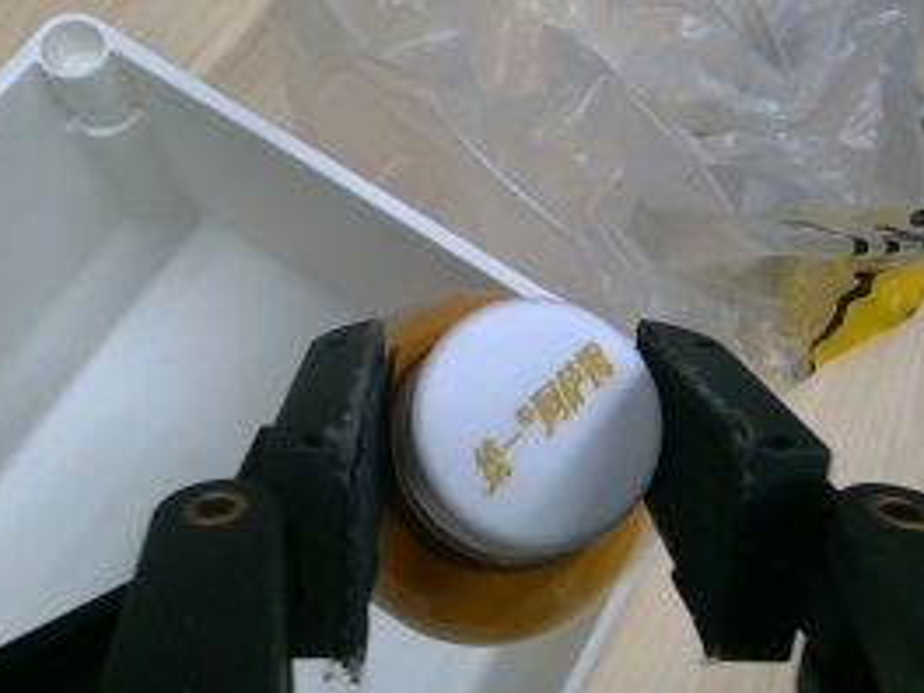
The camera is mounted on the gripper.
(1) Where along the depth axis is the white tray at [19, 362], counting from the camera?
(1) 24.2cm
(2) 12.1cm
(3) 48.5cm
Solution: 1
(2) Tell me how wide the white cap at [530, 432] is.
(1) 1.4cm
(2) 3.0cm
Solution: 2
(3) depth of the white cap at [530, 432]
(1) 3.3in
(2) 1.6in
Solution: 1
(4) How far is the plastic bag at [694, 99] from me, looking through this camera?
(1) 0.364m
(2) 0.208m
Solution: 2
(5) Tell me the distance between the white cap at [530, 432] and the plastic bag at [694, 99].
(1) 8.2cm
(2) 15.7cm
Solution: 2
